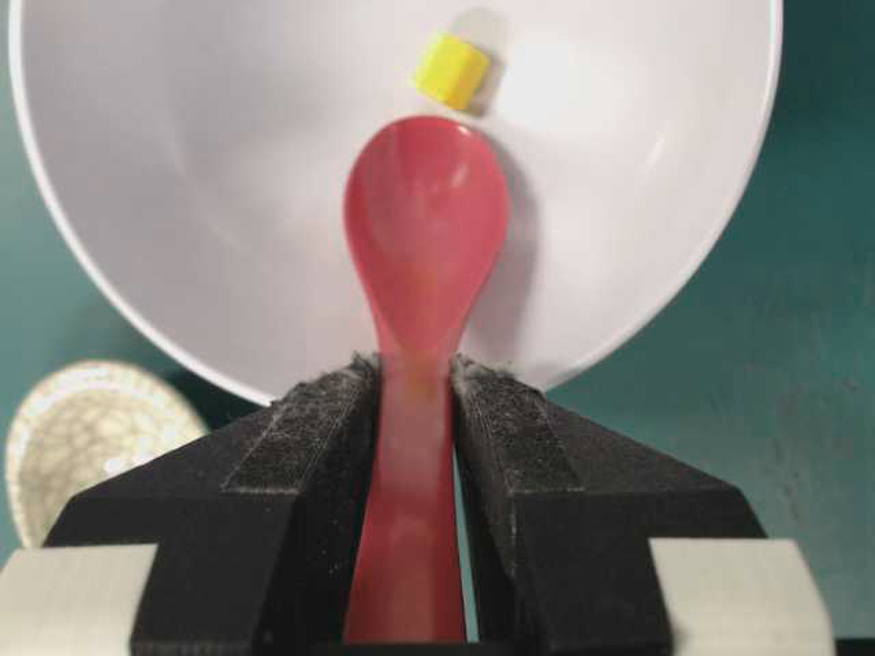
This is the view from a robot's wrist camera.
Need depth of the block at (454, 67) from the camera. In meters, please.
roughly 0.20 meters
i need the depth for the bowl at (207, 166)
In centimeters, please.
roughly 21 centimeters
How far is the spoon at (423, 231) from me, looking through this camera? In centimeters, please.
roughly 19 centimeters
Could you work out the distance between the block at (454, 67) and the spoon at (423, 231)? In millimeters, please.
roughly 39 millimeters
